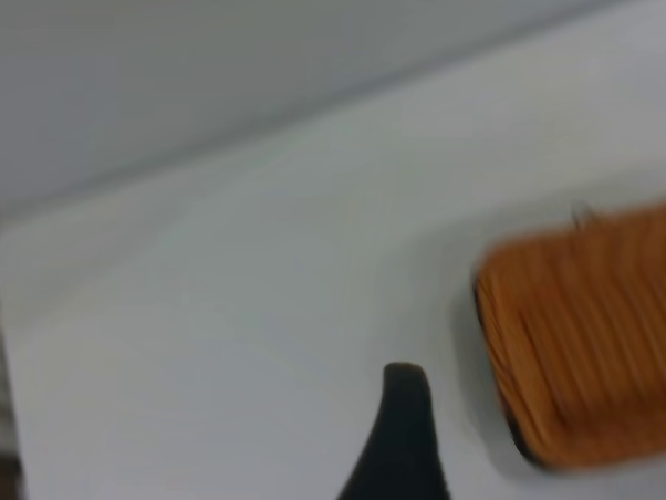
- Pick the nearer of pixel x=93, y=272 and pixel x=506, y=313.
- Pixel x=506, y=313.
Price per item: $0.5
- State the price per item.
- $0.5 per item
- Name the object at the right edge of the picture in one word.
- Basket
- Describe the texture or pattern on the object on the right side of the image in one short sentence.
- It has a ribbed pattern of parallel lines.
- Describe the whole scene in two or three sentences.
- A blurry view looks down on a plain white surface with a grey area beyond its far edge. An orange-brown, ribbed object with rounded corners sits at the right, partly cut off by the frame. A dark finger-like shape, probably part of the gripper, pokes up from the bottom edge.
